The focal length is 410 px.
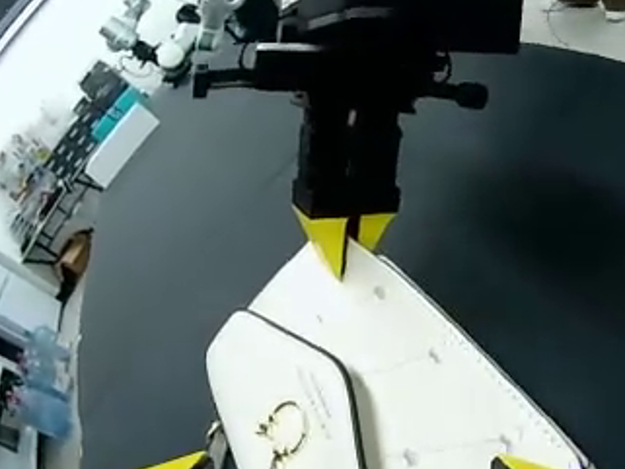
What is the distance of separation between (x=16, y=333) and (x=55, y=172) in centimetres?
204.5

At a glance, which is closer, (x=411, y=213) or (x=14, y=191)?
(x=411, y=213)

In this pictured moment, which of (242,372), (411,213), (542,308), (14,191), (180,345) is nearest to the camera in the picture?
(542,308)

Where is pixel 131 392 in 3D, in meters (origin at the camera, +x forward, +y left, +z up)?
(0.411, 0.210, -0.168)

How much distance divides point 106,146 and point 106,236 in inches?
24.88

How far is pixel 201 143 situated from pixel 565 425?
2.516 ft

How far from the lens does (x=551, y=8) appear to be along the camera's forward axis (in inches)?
71.44

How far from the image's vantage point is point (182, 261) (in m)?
0.51

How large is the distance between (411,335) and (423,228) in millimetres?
127

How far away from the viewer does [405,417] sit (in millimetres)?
147

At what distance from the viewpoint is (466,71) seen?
0.37 metres

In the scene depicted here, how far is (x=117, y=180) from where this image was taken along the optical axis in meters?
1.29

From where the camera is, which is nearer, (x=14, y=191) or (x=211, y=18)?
(x=211, y=18)

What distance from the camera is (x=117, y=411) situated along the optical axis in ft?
1.34

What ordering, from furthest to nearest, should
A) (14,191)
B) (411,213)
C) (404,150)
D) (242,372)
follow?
(14,191), (404,150), (411,213), (242,372)

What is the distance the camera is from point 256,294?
1.168ft

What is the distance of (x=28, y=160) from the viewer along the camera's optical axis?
14.379ft

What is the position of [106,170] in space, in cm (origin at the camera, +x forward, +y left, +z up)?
(139.4, 76.3, 26.9)

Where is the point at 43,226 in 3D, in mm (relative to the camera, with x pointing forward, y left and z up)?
(4415, 3372, 274)

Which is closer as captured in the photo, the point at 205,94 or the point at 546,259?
the point at 205,94

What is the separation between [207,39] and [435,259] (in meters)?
1.54

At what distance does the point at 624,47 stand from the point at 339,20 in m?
1.98

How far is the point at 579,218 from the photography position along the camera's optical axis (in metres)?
0.20
